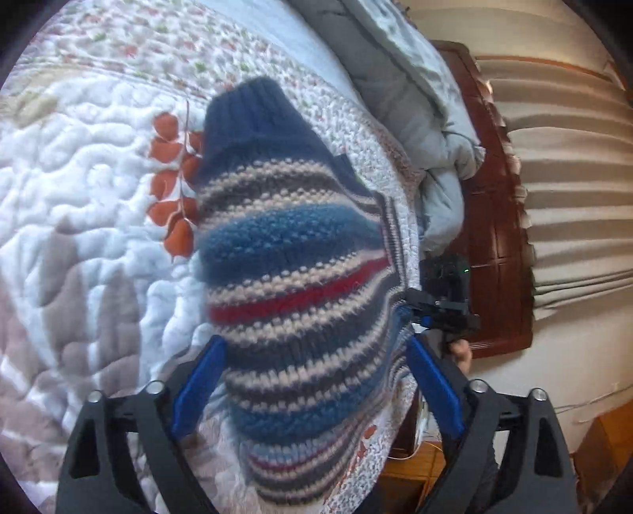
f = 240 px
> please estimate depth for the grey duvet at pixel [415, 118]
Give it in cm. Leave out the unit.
47.0
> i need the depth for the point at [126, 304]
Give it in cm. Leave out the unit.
9.0
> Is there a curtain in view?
Yes, a pale beige curtain hangs on the right side of the photo.
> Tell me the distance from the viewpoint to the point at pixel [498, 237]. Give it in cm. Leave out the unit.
88.6
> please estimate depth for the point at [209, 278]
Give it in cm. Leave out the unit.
10.6
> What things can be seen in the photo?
Striped knitwear, quilt, duvet, dark wooden panel, curtain, gripper jaws
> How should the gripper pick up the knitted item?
Pinch a fold gently and lift slowly, without snagging the yarn
